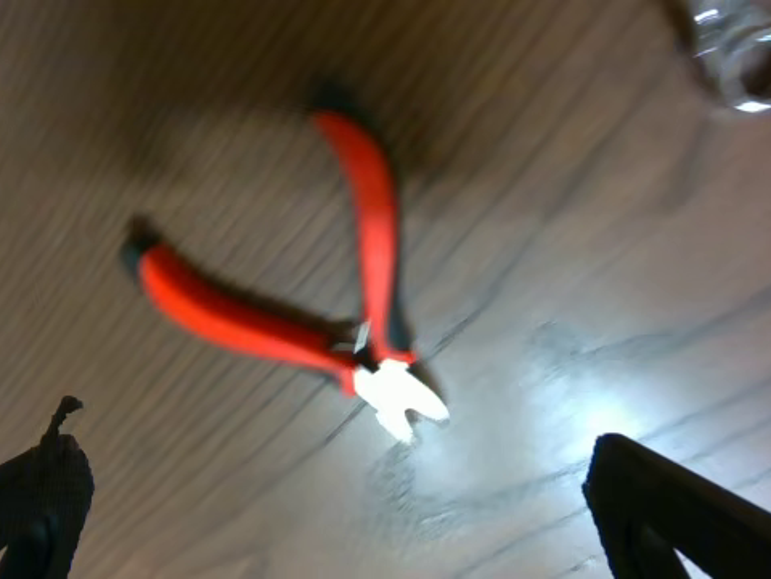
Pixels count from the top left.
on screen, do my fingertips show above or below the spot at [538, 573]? above
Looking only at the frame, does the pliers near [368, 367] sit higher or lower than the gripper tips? higher
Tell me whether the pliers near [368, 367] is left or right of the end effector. right
